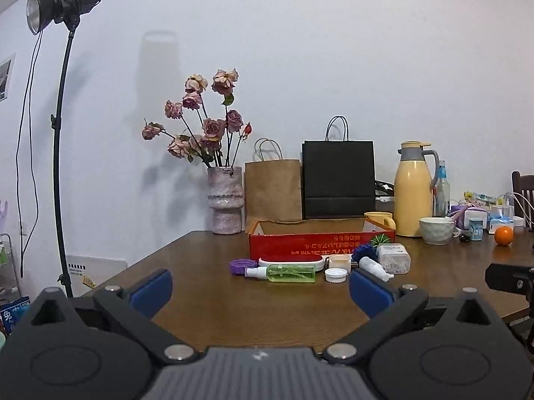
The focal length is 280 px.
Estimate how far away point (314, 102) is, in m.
1.02
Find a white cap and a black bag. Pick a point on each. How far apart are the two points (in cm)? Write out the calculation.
White cap: pixel (336, 274), depth ~ 47.7 cm
Black bag: pixel (338, 170), depth ~ 93.1 cm
Offset across the image ~ 27.2 cm
Depth offset = 93.1 - 47.7 = 45.4 cm
Total distance = sqrt(offset across the image**2 + depth offset**2) = sqrt(27.2**2 + 45.4**2) = 52.9 cm
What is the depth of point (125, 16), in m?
1.06
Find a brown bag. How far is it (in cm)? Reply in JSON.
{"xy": [272, 181], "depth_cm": 100.1}
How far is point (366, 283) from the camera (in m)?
0.12
